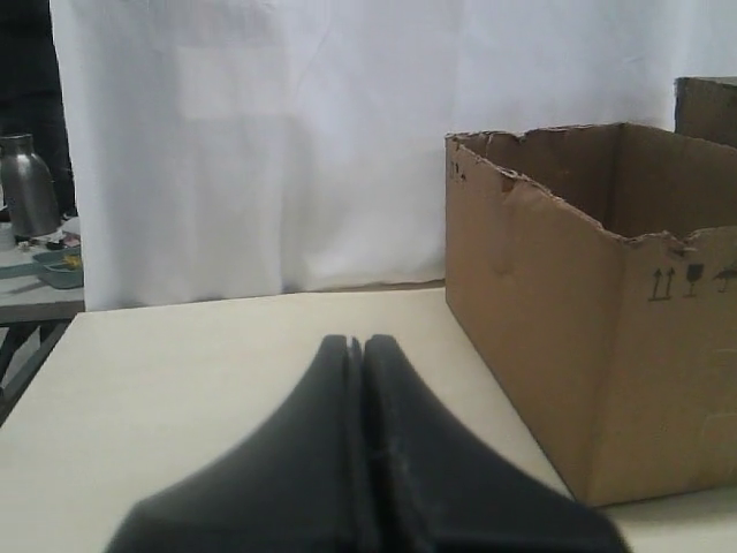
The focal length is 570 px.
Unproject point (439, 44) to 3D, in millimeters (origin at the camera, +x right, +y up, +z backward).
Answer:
(80, 226, -624)

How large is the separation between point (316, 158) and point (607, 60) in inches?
14.09

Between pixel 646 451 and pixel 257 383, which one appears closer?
pixel 646 451

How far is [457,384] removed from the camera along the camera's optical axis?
1.711 ft

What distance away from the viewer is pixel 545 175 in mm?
646

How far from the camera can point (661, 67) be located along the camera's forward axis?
0.68 m

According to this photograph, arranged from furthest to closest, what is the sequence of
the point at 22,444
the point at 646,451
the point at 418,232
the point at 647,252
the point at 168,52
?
1. the point at 418,232
2. the point at 168,52
3. the point at 22,444
4. the point at 646,451
5. the point at 647,252

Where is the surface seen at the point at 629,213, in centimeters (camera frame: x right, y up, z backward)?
(29.7, 4.2, -64.5)

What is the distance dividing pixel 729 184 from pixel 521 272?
8.90 inches

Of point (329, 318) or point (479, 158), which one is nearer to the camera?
point (479, 158)

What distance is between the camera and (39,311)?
2.225 feet

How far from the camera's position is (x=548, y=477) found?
0.41 m

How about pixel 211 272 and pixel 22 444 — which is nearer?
pixel 22 444

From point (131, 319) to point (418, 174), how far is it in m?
0.37

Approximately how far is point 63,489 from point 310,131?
0.41 m

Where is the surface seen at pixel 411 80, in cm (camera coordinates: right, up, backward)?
(5.0, 19.0, -63.3)

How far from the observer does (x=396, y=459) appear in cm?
7.1

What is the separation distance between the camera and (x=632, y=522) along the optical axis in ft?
1.23

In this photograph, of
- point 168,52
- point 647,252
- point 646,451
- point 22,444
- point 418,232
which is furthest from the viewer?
point 418,232

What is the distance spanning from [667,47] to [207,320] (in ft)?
2.04

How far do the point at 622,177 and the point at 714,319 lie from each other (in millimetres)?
346

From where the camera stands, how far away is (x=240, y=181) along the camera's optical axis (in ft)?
2.08

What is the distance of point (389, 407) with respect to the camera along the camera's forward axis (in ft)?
0.28
